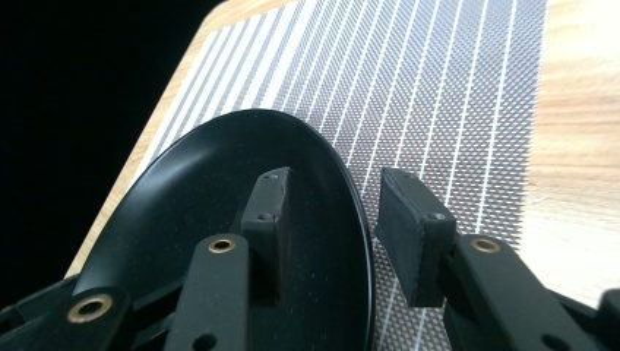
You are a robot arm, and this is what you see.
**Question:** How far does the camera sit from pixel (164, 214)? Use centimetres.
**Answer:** 21.9 cm

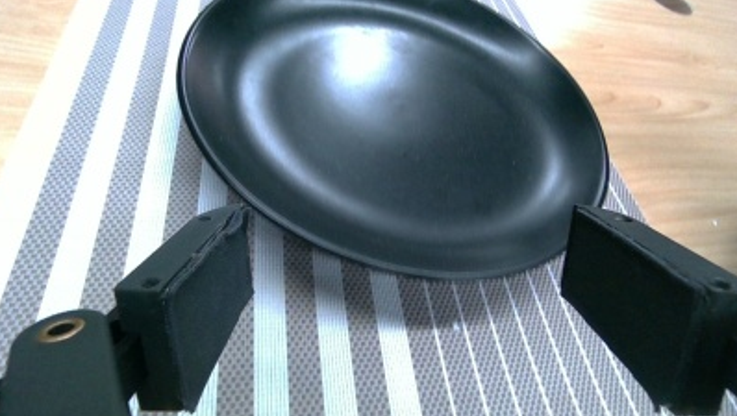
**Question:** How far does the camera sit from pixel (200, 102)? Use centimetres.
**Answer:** 16.4 cm

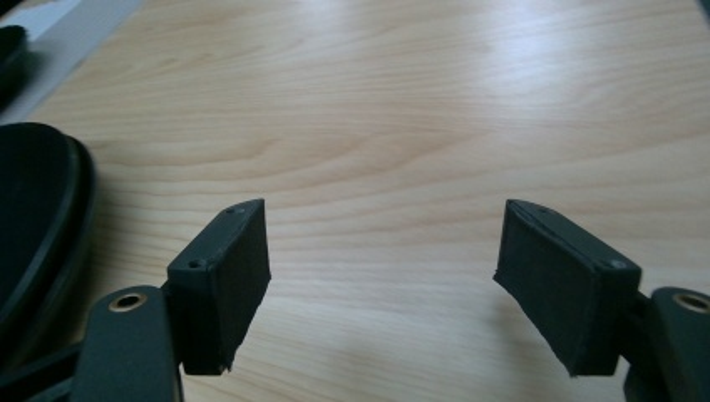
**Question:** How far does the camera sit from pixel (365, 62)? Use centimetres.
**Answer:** 21.6 cm

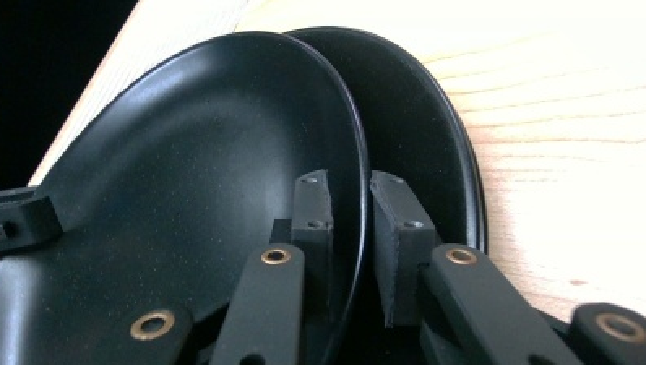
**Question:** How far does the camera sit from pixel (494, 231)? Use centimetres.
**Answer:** 11.8 cm

